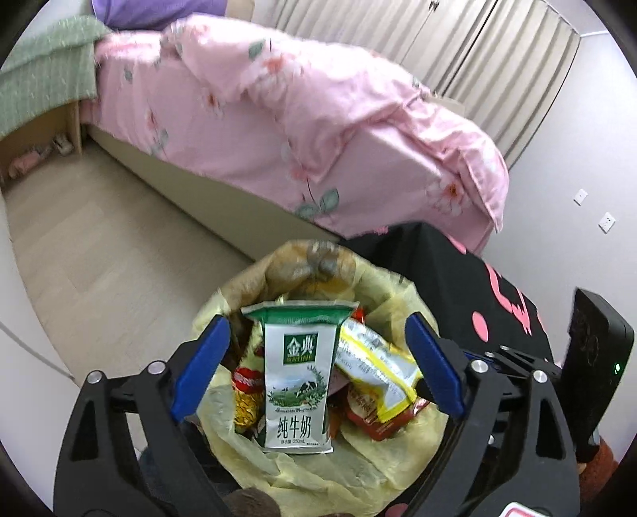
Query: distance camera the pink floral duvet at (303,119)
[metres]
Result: 0.383 metres.
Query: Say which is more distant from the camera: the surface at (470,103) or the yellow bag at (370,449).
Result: The surface at (470,103).
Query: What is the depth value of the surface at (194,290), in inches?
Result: 26.8 inches.
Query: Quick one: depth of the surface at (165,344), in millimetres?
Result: 545 millimetres.
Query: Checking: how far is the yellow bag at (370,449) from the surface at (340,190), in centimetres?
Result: 47.8 centimetres.
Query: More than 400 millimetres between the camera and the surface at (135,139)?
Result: Yes.
